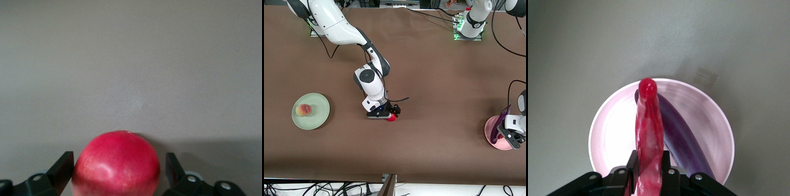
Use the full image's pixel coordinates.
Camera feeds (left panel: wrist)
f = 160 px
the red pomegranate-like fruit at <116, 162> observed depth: 4.8 inches
